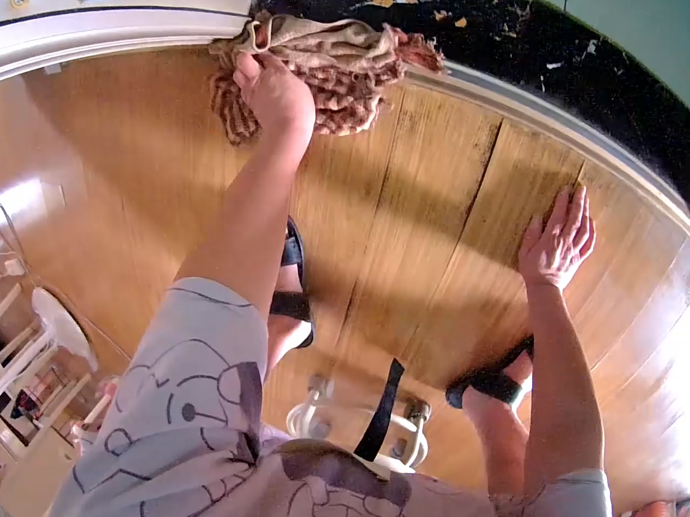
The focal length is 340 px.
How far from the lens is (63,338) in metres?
1.054

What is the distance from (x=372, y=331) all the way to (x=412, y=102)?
0.391 metres

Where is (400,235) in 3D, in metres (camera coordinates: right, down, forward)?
(0.081, -0.034, 0.486)

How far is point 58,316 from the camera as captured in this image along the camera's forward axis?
3.270 feet

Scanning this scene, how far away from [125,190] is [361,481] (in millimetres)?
665

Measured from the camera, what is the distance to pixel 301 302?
20.94 inches

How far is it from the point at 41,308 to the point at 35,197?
621mm

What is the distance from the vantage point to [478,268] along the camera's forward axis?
1.577 feet

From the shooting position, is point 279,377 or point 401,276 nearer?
point 401,276

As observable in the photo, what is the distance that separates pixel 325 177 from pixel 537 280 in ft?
1.083

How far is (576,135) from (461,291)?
298 mm

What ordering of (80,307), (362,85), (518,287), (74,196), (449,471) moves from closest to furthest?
1. (362,85)
2. (518,287)
3. (74,196)
4. (449,471)
5. (80,307)

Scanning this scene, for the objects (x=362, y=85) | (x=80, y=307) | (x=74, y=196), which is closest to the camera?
(x=362, y=85)

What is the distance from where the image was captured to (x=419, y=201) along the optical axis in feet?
1.476

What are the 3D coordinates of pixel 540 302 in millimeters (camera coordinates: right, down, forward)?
(265, 52, 394)

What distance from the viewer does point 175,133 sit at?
479 mm

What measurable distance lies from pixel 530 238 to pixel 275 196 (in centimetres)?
34.2

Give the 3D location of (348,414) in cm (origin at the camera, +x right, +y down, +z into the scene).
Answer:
(1.7, 38.9, 78.0)

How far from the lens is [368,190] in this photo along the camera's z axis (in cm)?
46.1

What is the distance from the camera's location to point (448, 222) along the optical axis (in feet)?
1.486

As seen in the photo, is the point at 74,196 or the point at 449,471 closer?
the point at 74,196

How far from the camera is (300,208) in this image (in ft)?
1.644
